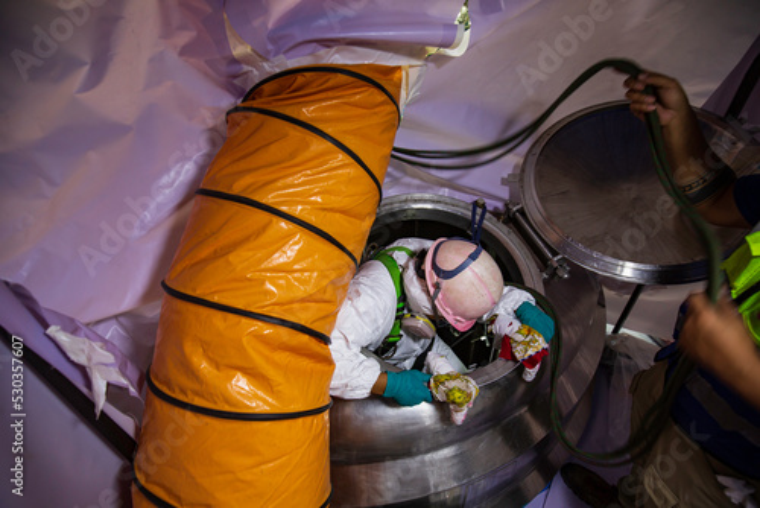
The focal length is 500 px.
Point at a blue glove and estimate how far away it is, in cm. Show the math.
Location: (408, 388)
Edges: (386, 385), (429, 390)
Apparent size = √((429 - 386)² + (390 - 385)²) = 43 px
True size ≈ 11.9 cm
Distance = focal length × true size / apparent size = 500 × 11.9 / 43 = 138.4 cm
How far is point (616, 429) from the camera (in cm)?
201.6
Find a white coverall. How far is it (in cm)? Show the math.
Location: (380, 318)
Edges: (330, 349), (520, 289)
Apparent size = √((520 - 330)² + (349 - 289)²) = 199 px
True size ≈ 60.1 cm
Distance = focal length × true size / apparent size = 500 × 60.1 / 199 = 151.0 cm
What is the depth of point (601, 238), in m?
1.81
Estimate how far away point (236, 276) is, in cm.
115.8
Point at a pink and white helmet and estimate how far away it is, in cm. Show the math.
Location: (462, 280)
Edges: (447, 239), (475, 321)
Apparent size = √((475 - 447)² + (321 - 239)²) = 87 px
True size ≈ 25.5 cm
Distance = focal length × true size / apparent size = 500 × 25.5 / 87 = 146.6 cm
